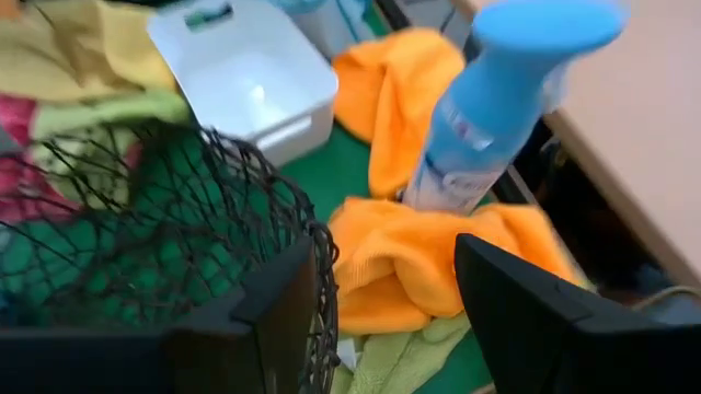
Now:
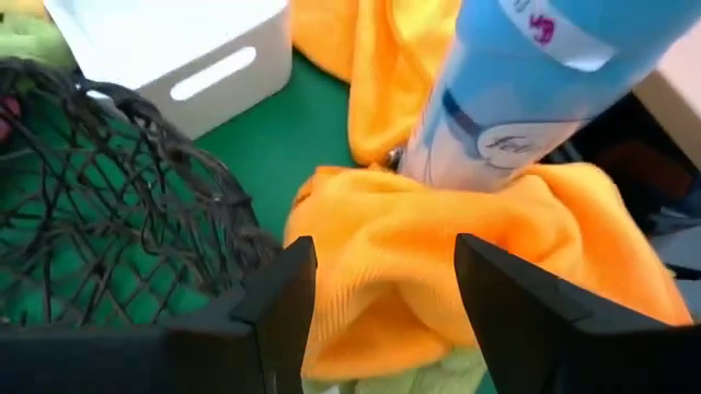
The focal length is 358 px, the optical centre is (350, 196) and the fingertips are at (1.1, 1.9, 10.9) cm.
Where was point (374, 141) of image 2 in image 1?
[386, 182]
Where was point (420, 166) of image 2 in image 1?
[413, 198]
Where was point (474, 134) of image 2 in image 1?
[442, 175]
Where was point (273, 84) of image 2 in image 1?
[318, 141]
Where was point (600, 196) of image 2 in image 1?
[534, 224]
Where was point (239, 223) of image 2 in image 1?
[304, 221]
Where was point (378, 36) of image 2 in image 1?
[392, 113]
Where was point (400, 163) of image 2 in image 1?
[403, 199]
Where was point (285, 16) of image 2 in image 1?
[332, 98]
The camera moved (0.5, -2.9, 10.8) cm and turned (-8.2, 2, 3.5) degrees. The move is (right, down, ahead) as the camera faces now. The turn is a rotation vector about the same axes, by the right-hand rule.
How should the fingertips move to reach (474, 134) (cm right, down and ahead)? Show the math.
In image 1: (442, 175)
Lens distortion: small
Without the rotation = (442, 175) rotated by (8.2, -2, -3.5) degrees = (427, 118)
Shift in x = 427 - 474 = -47 px
Pixels from centre = 427 - 350 = 77 px
Depth = (focal length * move right - pixels from centre * move ahead) / shift = (358 * 0.5 - 77 * 10.8) / (-47) = (179 - 831.6) / (-47) = -652.6 / (-47) = 13.9 cm
Right of the camera = (x - centre x) * depth / focal length = (474 - 350) * 13.9 / 358 = 4.8 cm
Down from the camera = (y - centre y) * depth / focal length = (134 - 196) * 13.9 / 358 = -2.4 cm
From the fingertips = (right, down, depth) - fingertips = (4.8, -2.4, 13.9) - (1.1, 1.9, 10.9) = (3.7, -4.3, 3.0) cm
Between the fingers? no
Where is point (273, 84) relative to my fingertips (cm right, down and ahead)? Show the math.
In image 1: (318, 141)
Lens distortion: small
Without the rotation = (318, 141) rotated by (8.2, -2, -3.5) degrees = (299, 89)
Shift in x = 299 - 273 = 26 px
Pixels from centre = 299 - 350 = -51 px
Depth = (focal length * move right - pixels from centre * move ahead) / shift = (358 * 0.5 - (-51) * 10.8) / 26 = (179 - (-550.8)) / 26 = 729.8 / 26 = 28.1 cm
Right of the camera = (x - centre x) * depth / focal length = (273 - 350) * 28.1 / 358 = -6.0 cm
Down from the camera = (y - centre y) * depth / focal length = (84 - 196) * 28.1 / 358 = -8.8 cm
From the fingertips = (right, down, depth) - fingertips = (-6.0, -8.8, 28.1) - (1.1, 1.9, 10.9) = (-7.1, -10.7, 17.2) cm
Between the fingers? no
